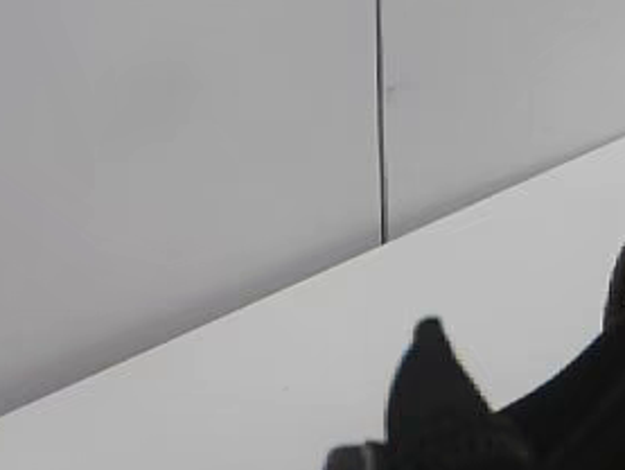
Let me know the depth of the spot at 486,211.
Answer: around 0.687 m
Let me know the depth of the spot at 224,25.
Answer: around 0.557 m
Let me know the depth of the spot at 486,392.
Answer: around 0.536 m
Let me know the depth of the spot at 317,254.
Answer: around 0.660 m
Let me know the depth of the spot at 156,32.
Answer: around 0.537 m
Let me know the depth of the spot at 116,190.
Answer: around 0.560 m
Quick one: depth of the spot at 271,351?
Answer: around 0.574 m
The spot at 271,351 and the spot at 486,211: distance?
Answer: around 0.187 m
